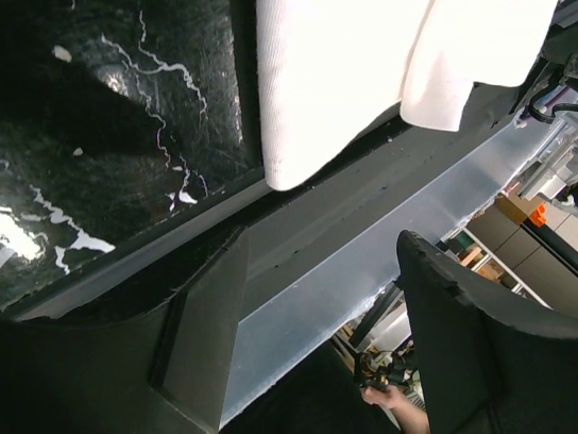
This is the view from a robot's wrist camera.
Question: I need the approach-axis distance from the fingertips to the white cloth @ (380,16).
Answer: About 6.2 centimeters

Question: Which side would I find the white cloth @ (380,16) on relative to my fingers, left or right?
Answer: Right

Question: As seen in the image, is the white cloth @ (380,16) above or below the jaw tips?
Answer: Above

